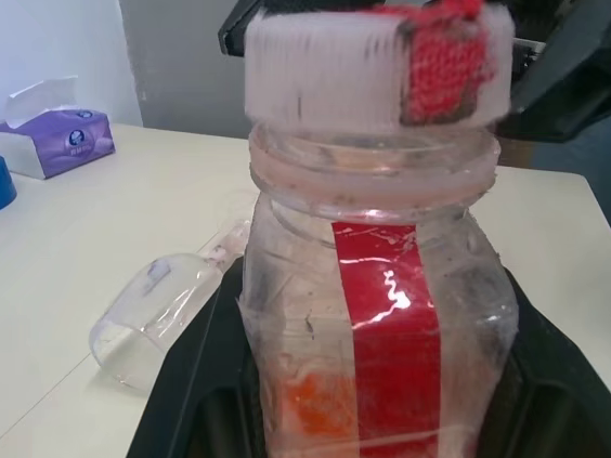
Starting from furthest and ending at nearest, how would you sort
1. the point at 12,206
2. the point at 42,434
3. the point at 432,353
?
the point at 12,206 → the point at 42,434 → the point at 432,353

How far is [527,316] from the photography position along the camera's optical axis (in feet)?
0.215

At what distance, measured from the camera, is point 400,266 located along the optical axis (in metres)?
0.060

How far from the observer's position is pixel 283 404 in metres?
0.064

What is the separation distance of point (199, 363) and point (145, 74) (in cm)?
90.0

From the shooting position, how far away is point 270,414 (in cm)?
6.6

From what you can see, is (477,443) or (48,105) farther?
(48,105)

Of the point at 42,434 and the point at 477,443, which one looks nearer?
the point at 477,443

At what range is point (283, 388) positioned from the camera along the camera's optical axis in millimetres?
63

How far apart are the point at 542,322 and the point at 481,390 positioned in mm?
15

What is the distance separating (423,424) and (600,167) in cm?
91.9

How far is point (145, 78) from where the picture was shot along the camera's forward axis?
85.2 centimetres

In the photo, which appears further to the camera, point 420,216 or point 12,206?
point 12,206

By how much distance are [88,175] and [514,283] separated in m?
0.640

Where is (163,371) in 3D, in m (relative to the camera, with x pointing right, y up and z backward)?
(-0.021, -0.021, -0.063)

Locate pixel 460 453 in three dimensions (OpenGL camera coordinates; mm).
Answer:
(24, -35, -67)

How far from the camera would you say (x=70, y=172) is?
0.616m

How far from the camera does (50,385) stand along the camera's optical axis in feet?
0.944

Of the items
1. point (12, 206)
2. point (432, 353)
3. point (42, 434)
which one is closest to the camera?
point (432, 353)

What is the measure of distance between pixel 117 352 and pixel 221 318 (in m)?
0.248

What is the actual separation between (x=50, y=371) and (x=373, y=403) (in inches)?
12.15

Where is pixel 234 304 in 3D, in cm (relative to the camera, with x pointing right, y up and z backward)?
(-1.2, -1.2, -7.1)

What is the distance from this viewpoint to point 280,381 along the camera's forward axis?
63 millimetres
